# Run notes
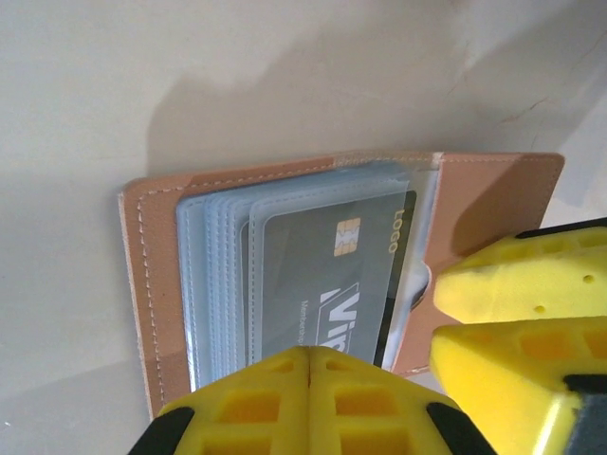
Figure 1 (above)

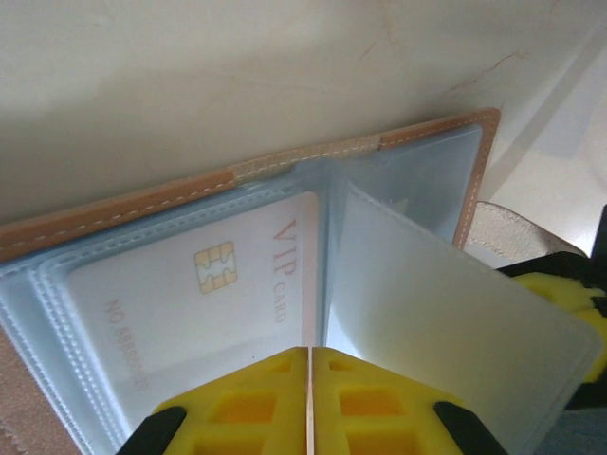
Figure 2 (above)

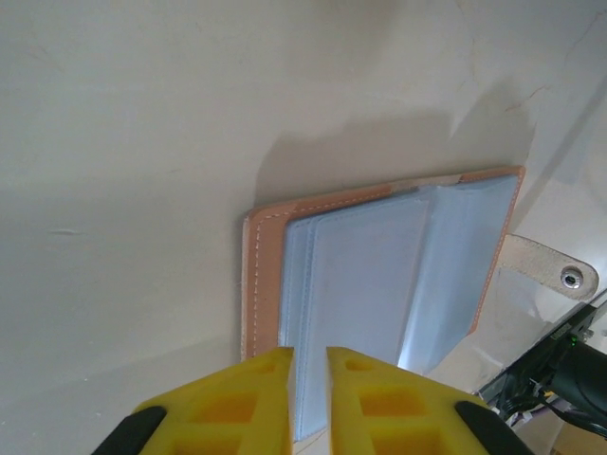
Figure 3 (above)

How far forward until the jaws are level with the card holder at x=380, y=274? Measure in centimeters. 4.8 centimeters.
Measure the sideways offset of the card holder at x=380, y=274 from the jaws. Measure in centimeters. Right 2.6 centimeters.
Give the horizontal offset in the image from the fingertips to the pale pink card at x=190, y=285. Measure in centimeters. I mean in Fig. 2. Left 2.7 centimeters.
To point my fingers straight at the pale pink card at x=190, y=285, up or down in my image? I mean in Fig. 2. Up.
